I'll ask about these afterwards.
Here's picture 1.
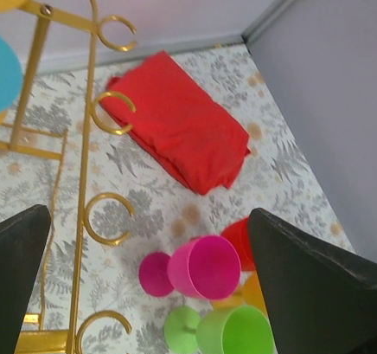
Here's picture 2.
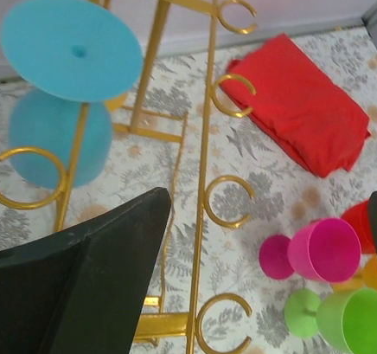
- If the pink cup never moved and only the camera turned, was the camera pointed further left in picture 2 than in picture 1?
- Yes.
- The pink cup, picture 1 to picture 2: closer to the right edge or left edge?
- Right edge.
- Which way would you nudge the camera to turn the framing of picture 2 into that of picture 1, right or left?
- Right.
